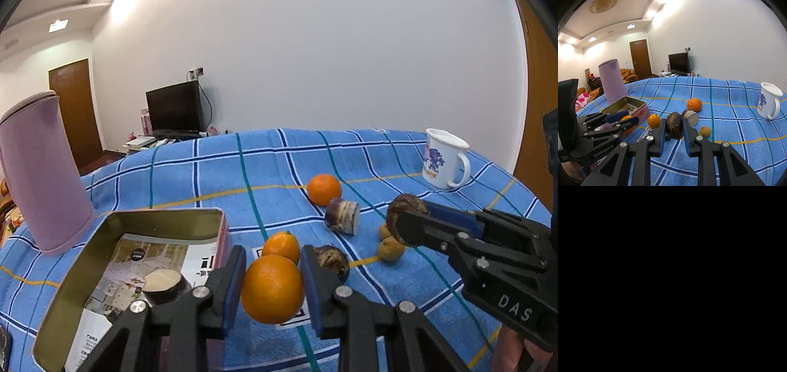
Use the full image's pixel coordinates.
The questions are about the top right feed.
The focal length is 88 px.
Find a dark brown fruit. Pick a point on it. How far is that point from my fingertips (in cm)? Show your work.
Where the fingertips would meet: pixel (674, 122), depth: about 12.9 cm
Dark brown fruit: pixel (674, 127), depth: about 10.6 cm
Forward = object depth - fingertip depth = 10.6 - 12.9 = -2.3 cm
Right of the fingertips: about 0.0 cm
Down from the fingertips: about 0.0 cm
Total distance = sqrt(forward^2 + right^2 + down^2) = sqrt((-2.3)^2 + 0.0^2 + 0.0^2) = 2.3 cm
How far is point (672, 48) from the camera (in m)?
2.115
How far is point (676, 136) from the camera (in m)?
0.108
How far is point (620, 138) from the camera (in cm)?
10.0
